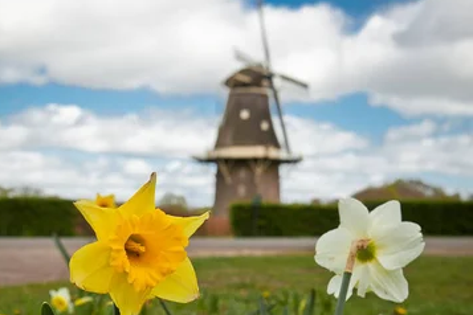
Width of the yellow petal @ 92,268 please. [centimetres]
2.8 centimetres

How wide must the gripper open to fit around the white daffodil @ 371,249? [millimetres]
80 millimetres

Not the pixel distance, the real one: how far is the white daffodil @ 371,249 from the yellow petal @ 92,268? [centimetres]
25.1 centimetres

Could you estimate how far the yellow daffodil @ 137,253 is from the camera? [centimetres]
72.7 centimetres

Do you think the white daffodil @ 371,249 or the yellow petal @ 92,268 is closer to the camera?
the yellow petal

